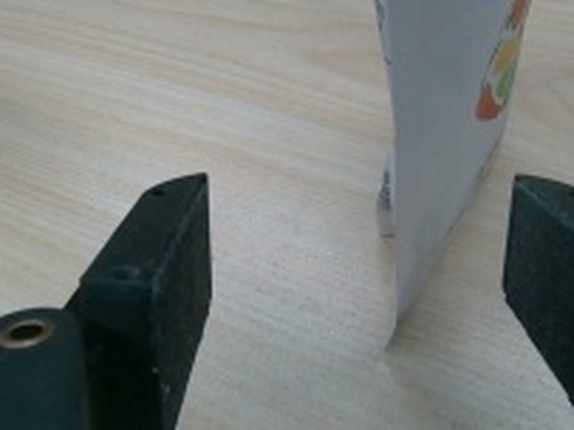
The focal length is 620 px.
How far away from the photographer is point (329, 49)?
236 mm

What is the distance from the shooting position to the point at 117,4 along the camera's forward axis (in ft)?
0.897

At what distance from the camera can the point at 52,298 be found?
0.602 feet

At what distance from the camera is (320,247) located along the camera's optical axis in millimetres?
182

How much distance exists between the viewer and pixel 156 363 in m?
0.073

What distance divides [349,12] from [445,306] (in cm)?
13.7

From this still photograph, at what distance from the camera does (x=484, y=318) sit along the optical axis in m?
0.163

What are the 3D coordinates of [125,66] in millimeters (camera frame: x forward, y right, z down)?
(245, -64, -60)

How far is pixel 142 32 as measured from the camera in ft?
0.845

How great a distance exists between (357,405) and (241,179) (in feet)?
0.271

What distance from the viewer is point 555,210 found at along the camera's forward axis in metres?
0.085

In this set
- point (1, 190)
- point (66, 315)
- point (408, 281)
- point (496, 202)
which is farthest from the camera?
point (1, 190)

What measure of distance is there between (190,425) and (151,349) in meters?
0.092

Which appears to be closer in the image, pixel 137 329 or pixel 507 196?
pixel 137 329

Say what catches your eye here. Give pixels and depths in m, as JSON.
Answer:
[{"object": "standing pouch", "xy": [451, 55], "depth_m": 0.100}]

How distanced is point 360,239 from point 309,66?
81mm

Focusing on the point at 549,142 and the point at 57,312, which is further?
the point at 549,142

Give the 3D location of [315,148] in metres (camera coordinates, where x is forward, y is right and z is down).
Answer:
(0.206, 0.010, -0.023)
